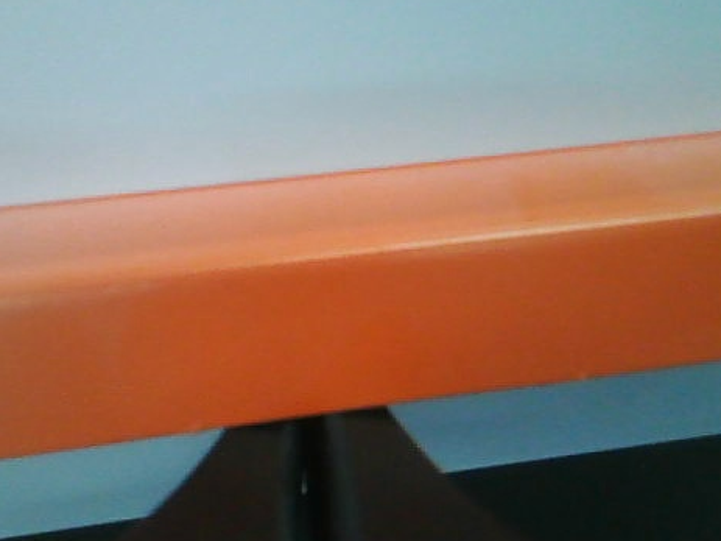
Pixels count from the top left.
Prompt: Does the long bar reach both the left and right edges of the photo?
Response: Yes, it does.

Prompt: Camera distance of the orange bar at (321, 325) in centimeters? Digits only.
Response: 8.7

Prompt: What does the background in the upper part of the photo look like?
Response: A plain, pale blue-grey surface

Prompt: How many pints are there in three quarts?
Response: There are six pints in three quarts.

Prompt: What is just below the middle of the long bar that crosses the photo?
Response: A dark, sloping-sided shape

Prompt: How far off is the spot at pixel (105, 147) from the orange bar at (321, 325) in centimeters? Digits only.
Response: 4.5

